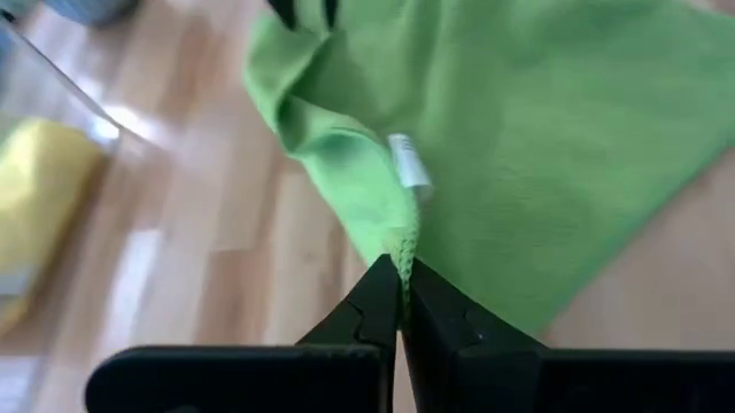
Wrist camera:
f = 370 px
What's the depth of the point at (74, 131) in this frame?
28.5 cm

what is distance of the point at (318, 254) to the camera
21.5 cm

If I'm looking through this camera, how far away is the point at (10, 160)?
25.7 cm

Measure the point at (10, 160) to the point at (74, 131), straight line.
4.4 cm

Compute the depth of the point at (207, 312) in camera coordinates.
21.7 cm

